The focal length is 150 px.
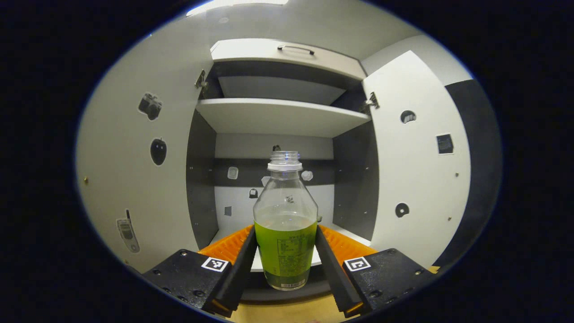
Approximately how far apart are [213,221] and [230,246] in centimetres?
40.4

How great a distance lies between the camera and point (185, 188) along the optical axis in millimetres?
213

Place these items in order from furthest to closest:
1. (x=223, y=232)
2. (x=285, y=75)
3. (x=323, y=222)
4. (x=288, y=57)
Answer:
1. (x=323, y=222)
2. (x=223, y=232)
3. (x=285, y=75)
4. (x=288, y=57)

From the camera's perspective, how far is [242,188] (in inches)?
19.29

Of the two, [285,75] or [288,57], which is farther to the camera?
[285,75]

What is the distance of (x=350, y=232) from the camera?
43.5cm

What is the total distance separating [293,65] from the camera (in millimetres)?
314

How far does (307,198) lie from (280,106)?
0.903 feet

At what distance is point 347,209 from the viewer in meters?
0.476

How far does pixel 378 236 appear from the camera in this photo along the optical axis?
0.285 m

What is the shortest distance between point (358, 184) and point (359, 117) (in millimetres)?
242

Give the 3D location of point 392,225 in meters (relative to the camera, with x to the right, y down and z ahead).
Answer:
(0.258, 0.170, 0.247)

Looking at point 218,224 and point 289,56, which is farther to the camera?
point 218,224

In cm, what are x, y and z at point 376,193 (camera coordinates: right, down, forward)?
(24.9, 9.4, 33.7)

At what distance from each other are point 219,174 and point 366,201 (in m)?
0.503

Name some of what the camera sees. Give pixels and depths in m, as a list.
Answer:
- bottle [285, 224]: 0.097 m

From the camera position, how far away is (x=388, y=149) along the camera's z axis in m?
0.289

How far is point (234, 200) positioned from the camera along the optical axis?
47.9 centimetres
